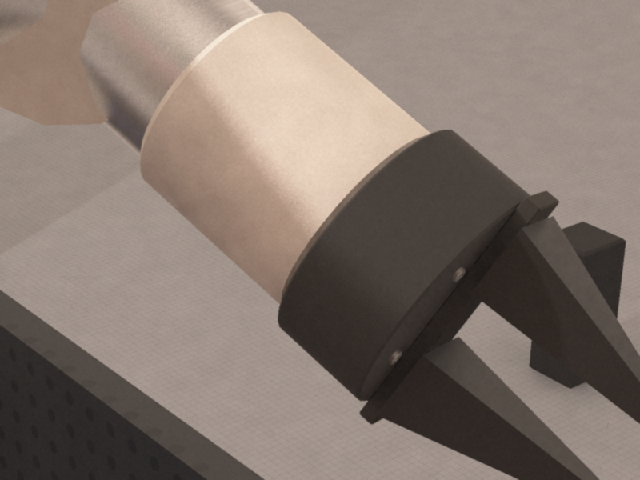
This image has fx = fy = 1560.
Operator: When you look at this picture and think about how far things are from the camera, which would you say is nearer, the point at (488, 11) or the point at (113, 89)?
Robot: The point at (113, 89), it seems.
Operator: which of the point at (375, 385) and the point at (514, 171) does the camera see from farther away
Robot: The point at (514, 171).
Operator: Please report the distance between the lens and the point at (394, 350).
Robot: The camera is 47.4 centimetres from the point at (394, 350).
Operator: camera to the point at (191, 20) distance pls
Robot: About 49.5 centimetres from the camera.
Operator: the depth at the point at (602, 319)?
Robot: The point at (602, 319) sits about 46.8 centimetres away.
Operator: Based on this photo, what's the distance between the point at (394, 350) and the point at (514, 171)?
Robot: Close to 259.1 centimetres.
